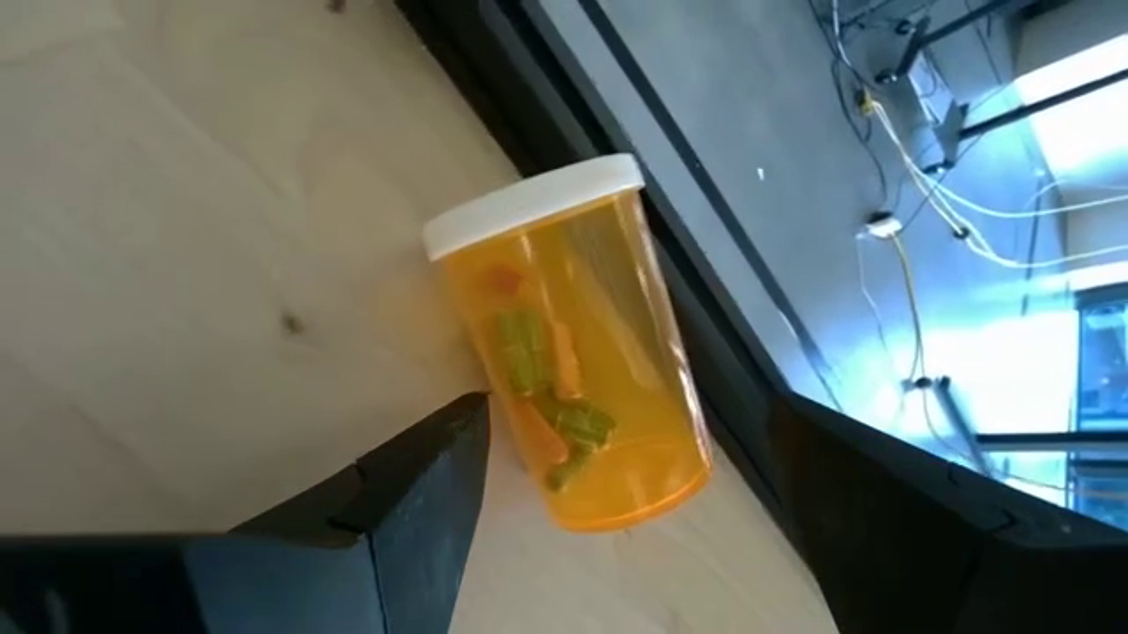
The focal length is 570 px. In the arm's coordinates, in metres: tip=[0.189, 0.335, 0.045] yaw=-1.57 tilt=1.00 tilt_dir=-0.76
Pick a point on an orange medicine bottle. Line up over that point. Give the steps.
Orange medicine bottle: at (573, 354)
Going straight down, the gripper lands at: (607, 423)
Offset right in the image ~ -0.007 m
Offset up in the image ~ 0.012 m
Image right, in the arm's axes = (cos(yaw), sin(yaw)) = (cos(-1.57), sin(-1.57)) = (0.001, -1.000)
Image up, in the arm's axes = (-sin(yaw), cos(yaw)) = (1.000, 0.001)
Move = offset right * image right + offset up * image up = -0.007 * (0.001, -1.000) + 0.012 * (1.000, 0.001) = (0.012, 0.007) m
Target = tip + move = (0.189, 0.335) + (0.012, 0.007) = (0.201, 0.342) m
Distance to move = sqrt(0.012**2 + 0.007**2) = 0.014 m
Lined up to begin with (within 0.02 m)? 0.014 < 0.02, so yes
